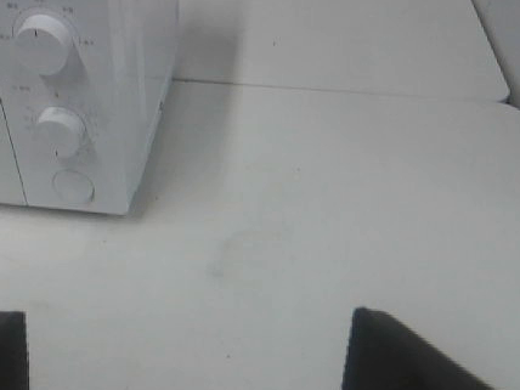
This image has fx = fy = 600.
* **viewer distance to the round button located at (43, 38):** 16 inches
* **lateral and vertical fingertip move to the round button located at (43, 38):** left: 3 inches, up: 1 inch
